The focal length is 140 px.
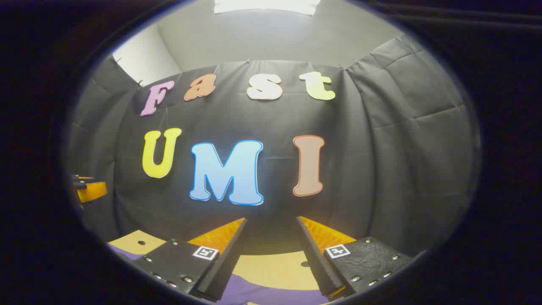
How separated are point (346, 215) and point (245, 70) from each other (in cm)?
123.0

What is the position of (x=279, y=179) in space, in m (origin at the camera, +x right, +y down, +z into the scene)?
(0.055, 0.072, 0.639)

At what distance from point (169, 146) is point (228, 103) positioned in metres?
0.464

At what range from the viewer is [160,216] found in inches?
24.72

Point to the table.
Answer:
(275,267)

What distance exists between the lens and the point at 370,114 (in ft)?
1.981

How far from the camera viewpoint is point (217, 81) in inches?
30.11

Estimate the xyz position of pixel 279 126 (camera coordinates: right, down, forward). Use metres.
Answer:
(0.063, -0.224, 0.679)

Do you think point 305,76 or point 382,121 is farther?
point 305,76

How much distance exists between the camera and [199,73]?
0.802m

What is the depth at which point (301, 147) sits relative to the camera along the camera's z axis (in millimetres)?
637

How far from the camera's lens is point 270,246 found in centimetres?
59.4

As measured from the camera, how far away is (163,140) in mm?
707

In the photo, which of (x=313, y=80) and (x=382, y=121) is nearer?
(x=382, y=121)

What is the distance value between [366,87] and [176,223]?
1.572 m

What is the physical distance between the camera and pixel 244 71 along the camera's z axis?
777mm

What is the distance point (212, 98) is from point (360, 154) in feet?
3.098
